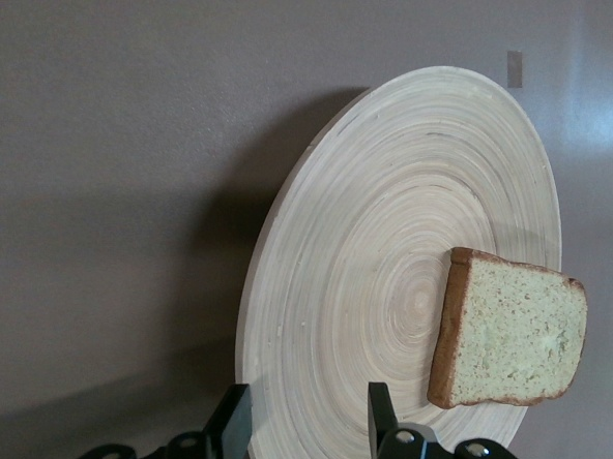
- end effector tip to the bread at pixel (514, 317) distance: 18.9 cm.
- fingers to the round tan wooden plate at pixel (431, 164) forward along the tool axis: 9.1 cm.
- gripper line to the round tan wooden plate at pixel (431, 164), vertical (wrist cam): 10.8 cm up.
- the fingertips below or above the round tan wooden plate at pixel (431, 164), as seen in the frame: Below.
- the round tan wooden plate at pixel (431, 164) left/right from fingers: 6.9 cm right.
